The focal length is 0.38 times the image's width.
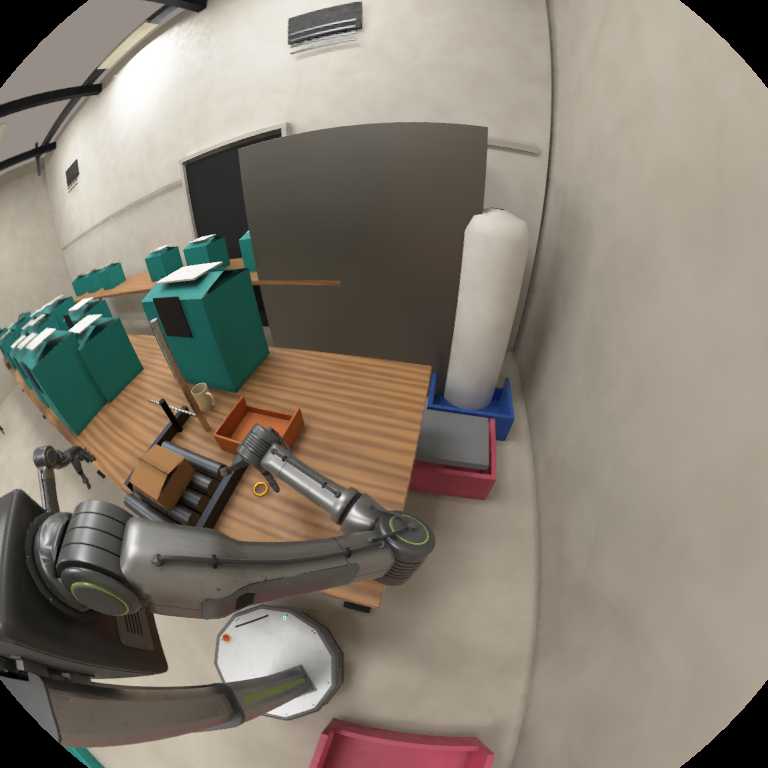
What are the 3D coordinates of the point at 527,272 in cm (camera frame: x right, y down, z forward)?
(132.0, -102.6, 233.1)

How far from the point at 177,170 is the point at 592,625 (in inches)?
196.88

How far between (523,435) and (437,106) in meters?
2.749

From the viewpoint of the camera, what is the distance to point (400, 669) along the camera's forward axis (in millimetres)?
932

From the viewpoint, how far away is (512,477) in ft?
5.855

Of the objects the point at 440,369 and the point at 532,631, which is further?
the point at 440,369

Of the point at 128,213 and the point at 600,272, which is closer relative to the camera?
the point at 600,272

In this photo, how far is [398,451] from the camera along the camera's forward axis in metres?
1.008

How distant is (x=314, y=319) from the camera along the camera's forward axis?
7.143 feet

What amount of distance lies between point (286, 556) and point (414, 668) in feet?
4.486

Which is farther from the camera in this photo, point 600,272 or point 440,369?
point 440,369

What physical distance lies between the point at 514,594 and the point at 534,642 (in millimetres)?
324

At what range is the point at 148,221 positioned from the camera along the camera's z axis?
268.7cm

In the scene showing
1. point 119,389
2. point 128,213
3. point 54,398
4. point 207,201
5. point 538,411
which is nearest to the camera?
point 54,398

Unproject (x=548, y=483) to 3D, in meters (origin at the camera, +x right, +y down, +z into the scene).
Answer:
(1.001, 0.605, 1.513)

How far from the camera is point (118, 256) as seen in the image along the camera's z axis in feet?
10.363

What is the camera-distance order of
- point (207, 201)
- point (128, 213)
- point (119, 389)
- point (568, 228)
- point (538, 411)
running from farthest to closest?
point (128, 213), point (207, 201), point (538, 411), point (568, 228), point (119, 389)

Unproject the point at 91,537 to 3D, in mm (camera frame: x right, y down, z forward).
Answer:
(-280, 147, 149)

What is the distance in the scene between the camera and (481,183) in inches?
51.24

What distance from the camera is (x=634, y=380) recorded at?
83.2cm

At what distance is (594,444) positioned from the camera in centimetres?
108.0

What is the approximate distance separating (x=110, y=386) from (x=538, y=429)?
2.816 meters

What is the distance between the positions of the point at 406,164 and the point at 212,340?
1378 mm
